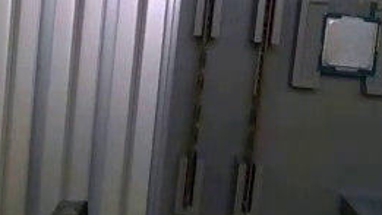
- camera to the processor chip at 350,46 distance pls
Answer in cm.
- Around 35.1 centimeters.
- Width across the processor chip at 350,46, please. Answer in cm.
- Probably around 3.3 centimeters.
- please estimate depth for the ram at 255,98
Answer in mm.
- It's 358 millimeters away.
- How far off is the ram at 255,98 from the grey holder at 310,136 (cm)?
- Around 4.5 centimeters, point to point.
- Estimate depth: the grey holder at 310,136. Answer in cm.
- The depth is 36.6 centimeters.
